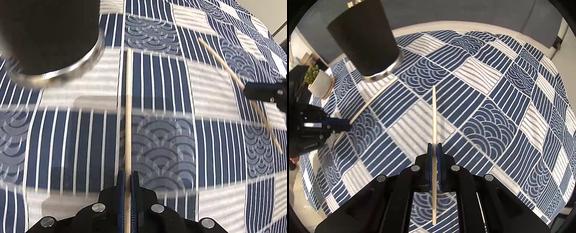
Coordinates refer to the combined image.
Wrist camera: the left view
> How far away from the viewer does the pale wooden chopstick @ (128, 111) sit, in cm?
Approx. 14.4cm
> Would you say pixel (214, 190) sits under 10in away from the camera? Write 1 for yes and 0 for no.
1
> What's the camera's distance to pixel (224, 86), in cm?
Approx. 19.4cm
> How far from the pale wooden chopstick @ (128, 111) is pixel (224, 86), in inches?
Approx. 5.3in
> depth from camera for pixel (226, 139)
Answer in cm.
Approx. 16.5cm
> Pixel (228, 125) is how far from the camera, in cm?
Approx. 17.2cm
